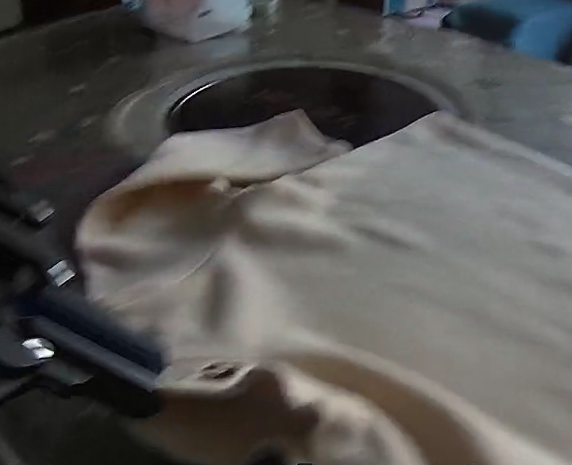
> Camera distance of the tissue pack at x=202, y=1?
65.3 centimeters
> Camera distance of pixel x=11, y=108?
54.0 centimeters
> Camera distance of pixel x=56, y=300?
18.8 centimeters
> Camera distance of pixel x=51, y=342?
17.4 centimeters
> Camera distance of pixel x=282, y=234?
31.8 centimeters
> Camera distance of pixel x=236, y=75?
57.2 centimeters
